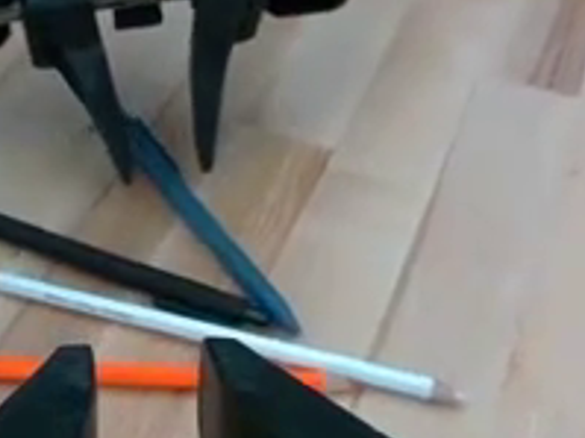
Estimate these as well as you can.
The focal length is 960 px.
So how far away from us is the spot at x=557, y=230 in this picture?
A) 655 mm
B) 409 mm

B

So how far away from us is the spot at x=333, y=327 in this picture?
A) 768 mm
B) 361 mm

B

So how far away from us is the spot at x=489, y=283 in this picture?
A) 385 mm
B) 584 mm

A

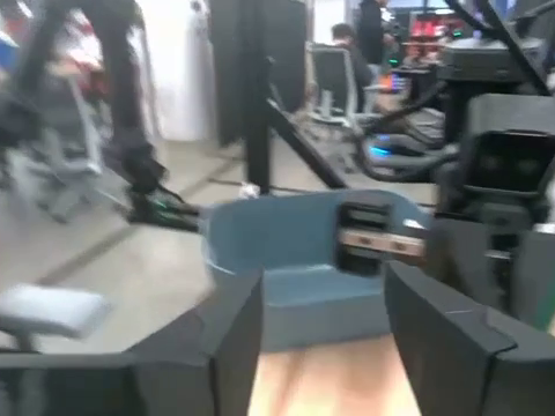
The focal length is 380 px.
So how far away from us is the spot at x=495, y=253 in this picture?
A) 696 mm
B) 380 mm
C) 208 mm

C

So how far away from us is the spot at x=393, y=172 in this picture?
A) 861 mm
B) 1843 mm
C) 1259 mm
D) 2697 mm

A

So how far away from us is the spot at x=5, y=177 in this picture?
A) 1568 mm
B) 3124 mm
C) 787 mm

B

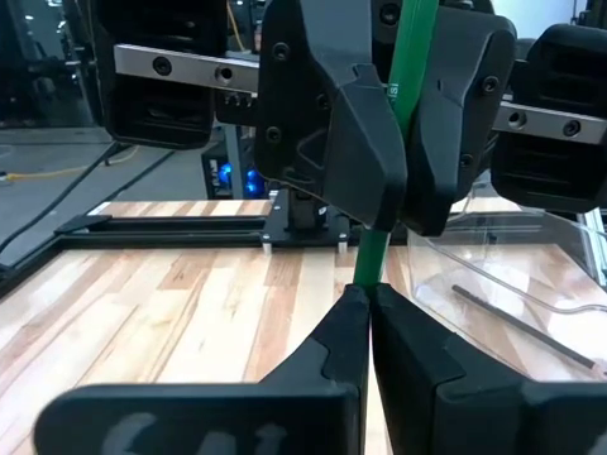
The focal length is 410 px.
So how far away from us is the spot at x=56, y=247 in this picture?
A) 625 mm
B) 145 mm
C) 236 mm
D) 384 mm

A

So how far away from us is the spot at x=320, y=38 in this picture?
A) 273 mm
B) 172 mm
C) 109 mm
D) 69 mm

C

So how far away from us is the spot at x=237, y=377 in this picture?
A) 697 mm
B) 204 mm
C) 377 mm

C

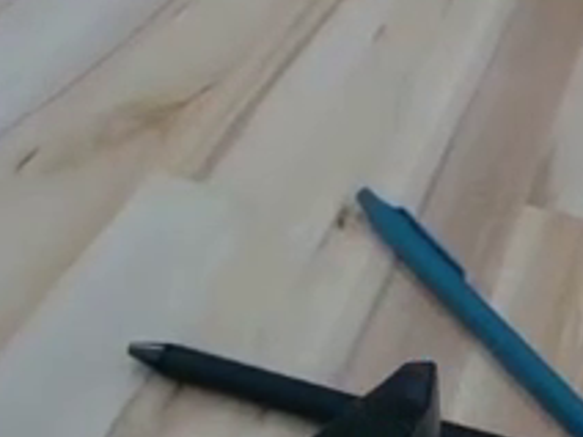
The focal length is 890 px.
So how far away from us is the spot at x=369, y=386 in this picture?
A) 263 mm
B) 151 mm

A

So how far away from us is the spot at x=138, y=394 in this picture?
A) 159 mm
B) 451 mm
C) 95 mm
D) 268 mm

D

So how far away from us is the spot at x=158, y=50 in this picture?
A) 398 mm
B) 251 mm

A

